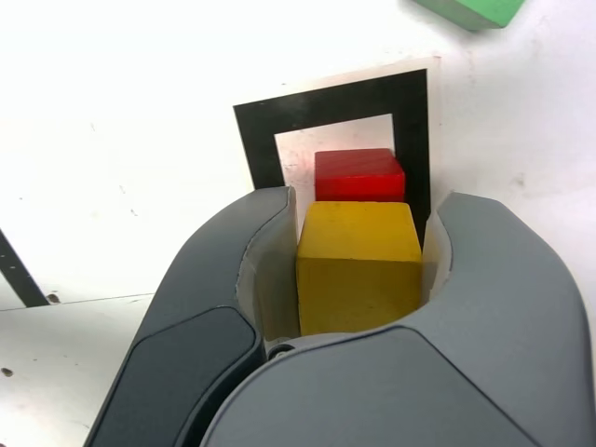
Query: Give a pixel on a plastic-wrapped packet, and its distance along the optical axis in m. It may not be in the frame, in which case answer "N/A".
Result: N/A
Query: Find a yellow cube. Give the pixel, then the depth in m. It may not be in the frame, in which case answer "N/A".
Result: column 358, row 265, 0.115 metres
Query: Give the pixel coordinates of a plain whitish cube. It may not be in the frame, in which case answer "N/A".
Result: N/A
Query: What's the camera's distance to the red cube at column 358, row 174? It may not be in the frame, in which case answer "N/A".
Result: 0.161 metres.
